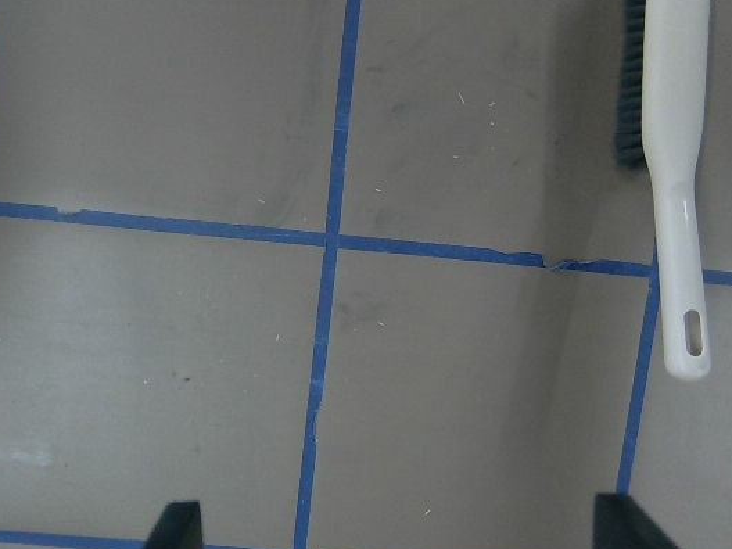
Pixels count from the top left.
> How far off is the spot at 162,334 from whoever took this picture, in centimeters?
Somewhere near 45.1 cm.
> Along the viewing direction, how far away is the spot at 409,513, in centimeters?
I'd say 48.2 cm.
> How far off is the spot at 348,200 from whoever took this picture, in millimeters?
Close to 450 mm.
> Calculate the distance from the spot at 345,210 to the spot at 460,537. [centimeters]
That's roughly 26.1 cm.
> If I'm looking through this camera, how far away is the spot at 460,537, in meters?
Maybe 0.487 m.
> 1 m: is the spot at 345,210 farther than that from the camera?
no
